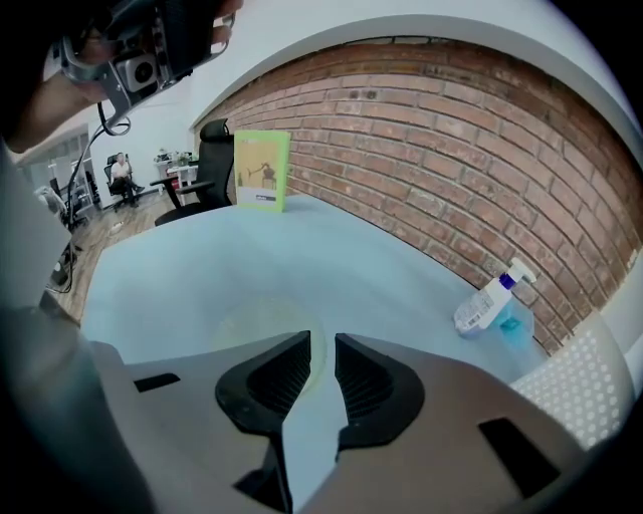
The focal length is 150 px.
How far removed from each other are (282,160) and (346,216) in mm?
293

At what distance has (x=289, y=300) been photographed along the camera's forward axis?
230mm

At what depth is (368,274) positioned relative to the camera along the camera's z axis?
0.31 meters

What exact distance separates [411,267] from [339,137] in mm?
536

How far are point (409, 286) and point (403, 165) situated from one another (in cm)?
36.9

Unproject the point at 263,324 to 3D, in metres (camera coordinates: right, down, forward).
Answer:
(-0.078, 0.088, 0.192)

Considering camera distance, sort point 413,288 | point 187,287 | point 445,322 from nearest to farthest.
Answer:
point 187,287, point 445,322, point 413,288

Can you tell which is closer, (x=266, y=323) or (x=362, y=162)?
(x=266, y=323)

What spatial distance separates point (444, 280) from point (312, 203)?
53.9 centimetres

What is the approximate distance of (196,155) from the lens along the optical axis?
48.91 inches

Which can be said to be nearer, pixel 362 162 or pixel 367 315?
pixel 367 315

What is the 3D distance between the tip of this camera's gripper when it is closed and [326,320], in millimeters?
115

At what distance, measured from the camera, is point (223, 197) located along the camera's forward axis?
0.95 metres

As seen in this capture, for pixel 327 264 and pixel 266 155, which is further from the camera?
pixel 266 155

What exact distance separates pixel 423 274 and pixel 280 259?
1.155 feet

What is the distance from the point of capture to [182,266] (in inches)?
9.14

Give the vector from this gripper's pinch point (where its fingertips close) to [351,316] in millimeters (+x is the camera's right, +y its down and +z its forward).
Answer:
(54, 35, 120)

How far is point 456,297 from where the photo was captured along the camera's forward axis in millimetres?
300

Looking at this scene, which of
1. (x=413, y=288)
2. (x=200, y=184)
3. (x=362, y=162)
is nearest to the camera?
(x=413, y=288)

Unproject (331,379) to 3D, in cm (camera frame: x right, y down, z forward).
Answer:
(1.2, 14.2, 15.3)

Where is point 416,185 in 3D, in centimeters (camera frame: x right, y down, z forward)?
(29.1, -23.0, 39.1)

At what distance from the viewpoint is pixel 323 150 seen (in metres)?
0.56

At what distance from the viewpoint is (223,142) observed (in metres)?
0.83

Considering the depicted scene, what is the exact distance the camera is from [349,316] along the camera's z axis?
22.6 cm

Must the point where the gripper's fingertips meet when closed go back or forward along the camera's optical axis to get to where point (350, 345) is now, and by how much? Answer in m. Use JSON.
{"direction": "back", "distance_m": 0.022}

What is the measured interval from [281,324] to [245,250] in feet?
0.60

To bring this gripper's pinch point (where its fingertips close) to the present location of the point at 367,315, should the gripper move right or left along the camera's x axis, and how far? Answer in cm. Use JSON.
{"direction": "right", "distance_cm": 8.2}
